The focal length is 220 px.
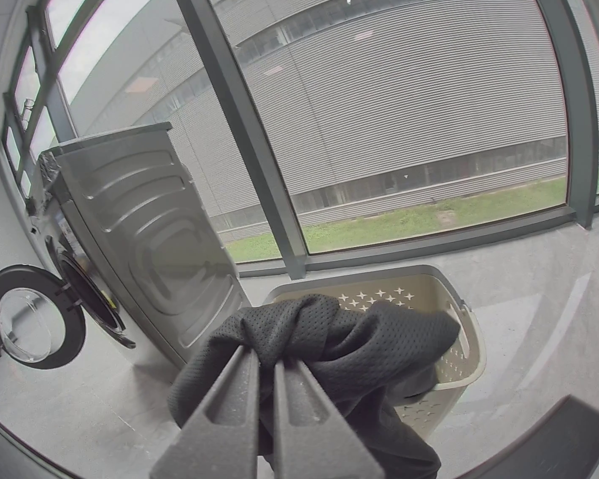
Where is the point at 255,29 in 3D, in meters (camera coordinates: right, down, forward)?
(-0.141, -0.865, 0.655)

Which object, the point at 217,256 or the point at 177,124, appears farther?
the point at 177,124

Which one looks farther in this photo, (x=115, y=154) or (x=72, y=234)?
(x=115, y=154)

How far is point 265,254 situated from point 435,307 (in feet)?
3.15

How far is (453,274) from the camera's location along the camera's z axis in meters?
0.80

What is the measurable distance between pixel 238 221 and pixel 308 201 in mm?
410

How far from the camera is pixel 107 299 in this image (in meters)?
0.39

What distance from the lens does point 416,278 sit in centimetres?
42.8

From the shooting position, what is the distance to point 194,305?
57.9 cm

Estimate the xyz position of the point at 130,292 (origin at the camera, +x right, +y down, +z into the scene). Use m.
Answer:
(-0.377, 0.129, 0.399)

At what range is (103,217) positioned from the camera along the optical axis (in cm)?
35.8

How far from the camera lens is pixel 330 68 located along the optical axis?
28.14 inches

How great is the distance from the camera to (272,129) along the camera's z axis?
0.89m

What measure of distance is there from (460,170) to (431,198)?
0.579 ft

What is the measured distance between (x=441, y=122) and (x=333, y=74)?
1.528 ft

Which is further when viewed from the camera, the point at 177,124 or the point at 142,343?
the point at 177,124

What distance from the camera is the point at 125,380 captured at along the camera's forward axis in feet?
2.30

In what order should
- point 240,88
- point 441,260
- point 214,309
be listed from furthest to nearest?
point 441,260 → point 240,88 → point 214,309

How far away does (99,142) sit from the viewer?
1.130 feet

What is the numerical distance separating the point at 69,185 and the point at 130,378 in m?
0.91

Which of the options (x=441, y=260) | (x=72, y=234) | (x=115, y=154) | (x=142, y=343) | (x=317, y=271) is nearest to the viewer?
(x=72, y=234)

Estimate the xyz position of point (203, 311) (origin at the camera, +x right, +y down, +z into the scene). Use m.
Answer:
(-0.283, 0.224, 0.608)

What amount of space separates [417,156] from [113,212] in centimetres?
105.3
